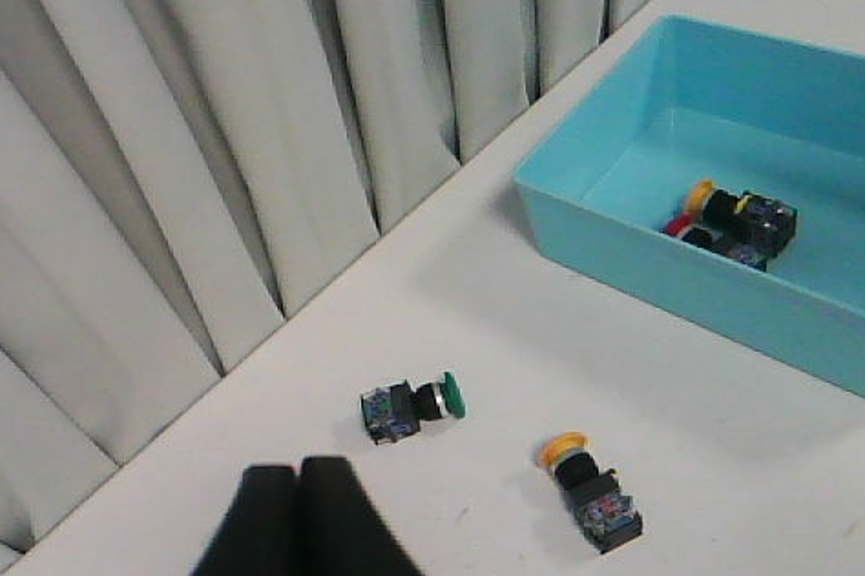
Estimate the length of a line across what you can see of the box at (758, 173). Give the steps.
Real size ~ 24.5 cm
Endpoints: (694, 320), (814, 48)
Size in the image = sqrt((814 - 694)**2 + (320 - 48)**2) = 297 px
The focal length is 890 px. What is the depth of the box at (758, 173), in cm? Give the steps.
Distance = focal length * real size / size in the image = 890 * 24.5 / 297 = 73.4 cm
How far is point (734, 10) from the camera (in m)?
0.912
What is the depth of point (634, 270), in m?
0.706
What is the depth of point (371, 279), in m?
0.825
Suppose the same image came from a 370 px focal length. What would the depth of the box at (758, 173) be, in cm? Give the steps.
Distance = focal length * real size / size in the image = 370 * 24.5 / 297 = 30.5 cm
